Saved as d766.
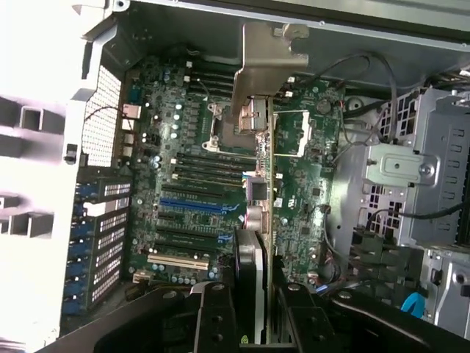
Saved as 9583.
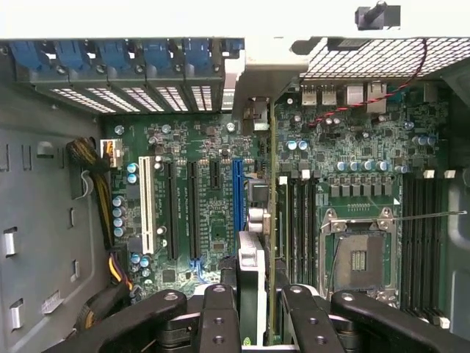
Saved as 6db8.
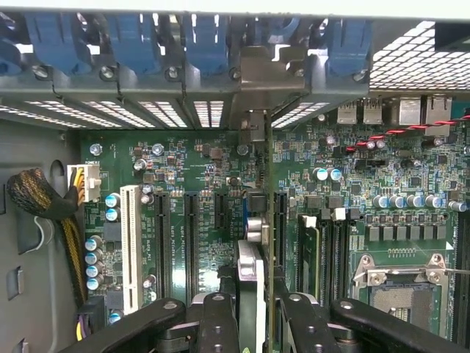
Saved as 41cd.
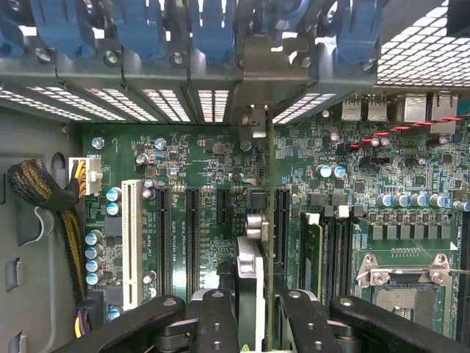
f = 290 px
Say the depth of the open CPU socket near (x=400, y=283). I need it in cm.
around 21.2cm
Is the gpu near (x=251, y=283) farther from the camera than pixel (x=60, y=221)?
no
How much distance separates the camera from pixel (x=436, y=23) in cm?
around 9.6cm
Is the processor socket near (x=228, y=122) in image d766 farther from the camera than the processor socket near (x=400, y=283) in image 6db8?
yes
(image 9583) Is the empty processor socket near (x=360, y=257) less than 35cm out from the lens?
yes
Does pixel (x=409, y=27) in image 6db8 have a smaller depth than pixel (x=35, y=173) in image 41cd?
yes
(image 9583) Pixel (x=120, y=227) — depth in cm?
around 26.0cm
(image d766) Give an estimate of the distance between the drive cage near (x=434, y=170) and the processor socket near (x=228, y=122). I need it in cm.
around 26.8cm
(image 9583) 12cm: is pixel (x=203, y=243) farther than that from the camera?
yes
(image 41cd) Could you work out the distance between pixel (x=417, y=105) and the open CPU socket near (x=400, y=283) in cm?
around 12.8cm
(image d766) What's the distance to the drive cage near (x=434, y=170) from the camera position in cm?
around 34.5cm
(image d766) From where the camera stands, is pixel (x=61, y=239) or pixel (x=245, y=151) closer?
pixel (x=61, y=239)
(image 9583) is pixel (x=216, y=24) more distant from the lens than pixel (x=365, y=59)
no
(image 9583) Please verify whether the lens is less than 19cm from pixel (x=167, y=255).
no
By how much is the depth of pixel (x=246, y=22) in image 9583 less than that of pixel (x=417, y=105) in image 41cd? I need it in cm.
6.5cm
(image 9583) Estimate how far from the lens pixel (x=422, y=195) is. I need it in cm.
around 27.7cm
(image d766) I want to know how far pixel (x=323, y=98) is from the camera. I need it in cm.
around 41.4cm
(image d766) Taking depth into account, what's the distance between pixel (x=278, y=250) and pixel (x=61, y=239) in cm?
around 27.5cm
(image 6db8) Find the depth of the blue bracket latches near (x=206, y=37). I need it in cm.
around 7.9cm
